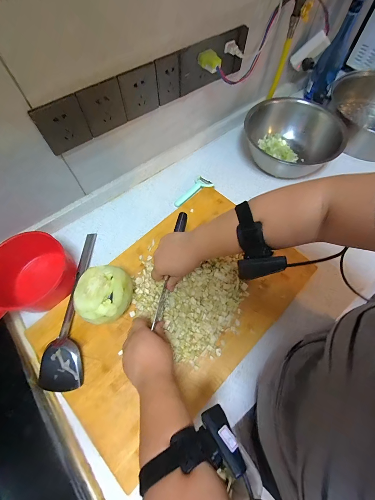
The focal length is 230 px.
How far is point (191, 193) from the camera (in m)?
0.647
